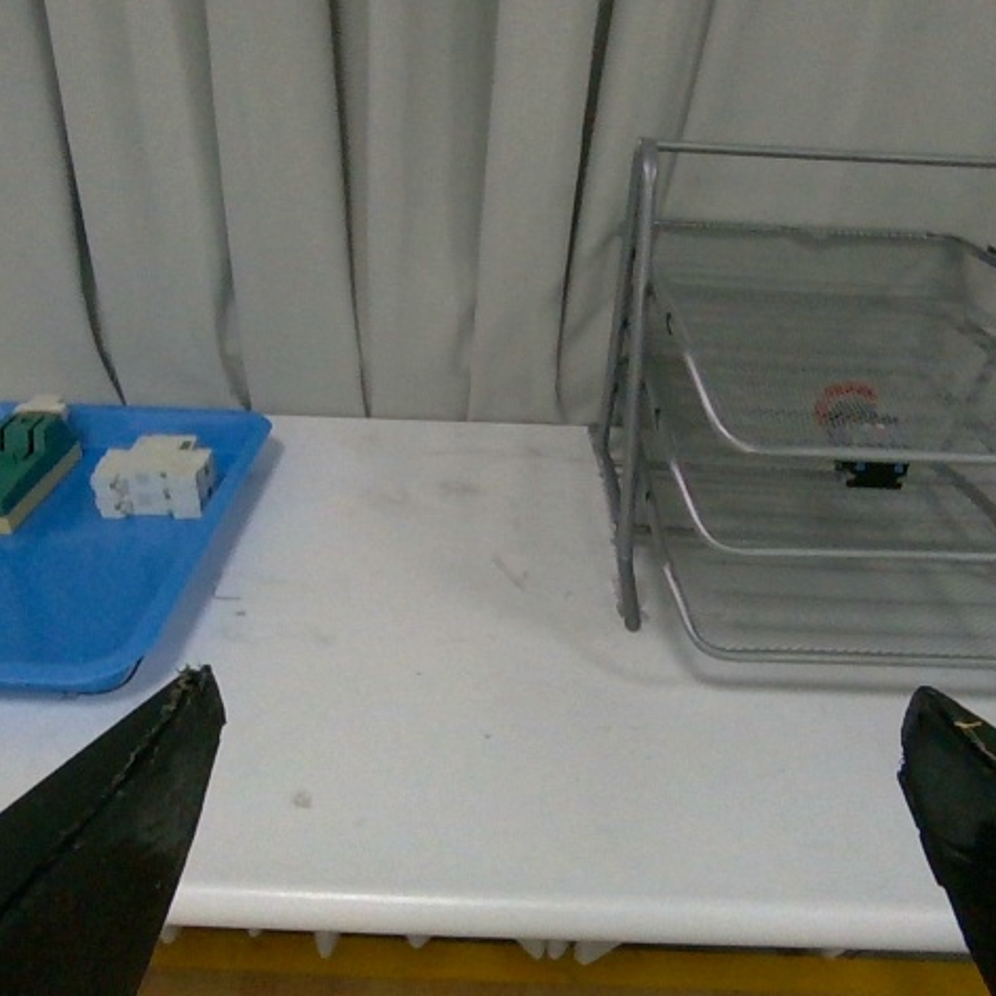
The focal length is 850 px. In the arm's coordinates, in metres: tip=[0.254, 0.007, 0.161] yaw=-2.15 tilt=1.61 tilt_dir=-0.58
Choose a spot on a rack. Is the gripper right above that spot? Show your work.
Rack: pixel (642, 364)
Going straight down, the gripper lands: below the image
Gap right in the image ≈ 0.102 m
Gap up in the image ≈ 0.422 m
Image right, in the arm's axes = (cos(yaw), sin(yaw)) = (cos(-2.15), sin(-2.15)) = (-0.547, -0.837)
Image up, in the arm's axes = (-sin(yaw), cos(yaw)) = (0.837, -0.547)
Move = gap right × image right + gap up × image up = 0.102 × (-0.547, -0.837) + 0.422 × (0.837, -0.547) = (0.297, -0.316) m
New position = tip + move = (0.254, 0.007) + (0.297, -0.316) = (0.551, -0.309) m
Distance to move = √(0.297² + (-0.316)²) = 0.434 m
Lined up (within 0.02 m)? 0.434 ≥ 0.02, so no
